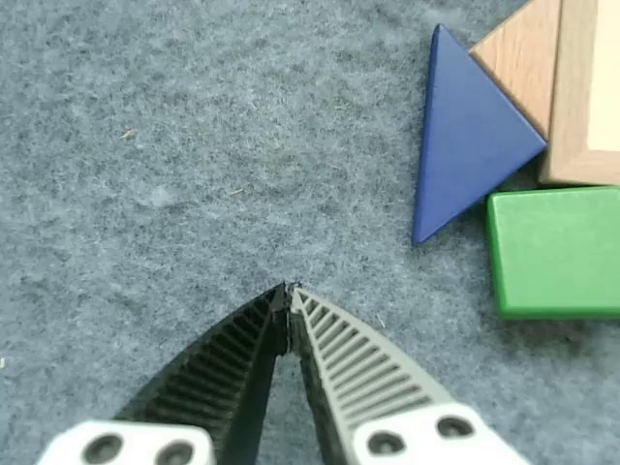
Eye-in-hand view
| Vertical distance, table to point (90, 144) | 0.0 in |
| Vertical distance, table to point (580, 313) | 0.6 in |
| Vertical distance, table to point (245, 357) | 1.4 in |
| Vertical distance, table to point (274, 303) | 0.6 in |
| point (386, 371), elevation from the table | 1.6 in |
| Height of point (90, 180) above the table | 0.0 in |
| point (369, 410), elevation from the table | 2.0 in |
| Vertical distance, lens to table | 5.3 in |
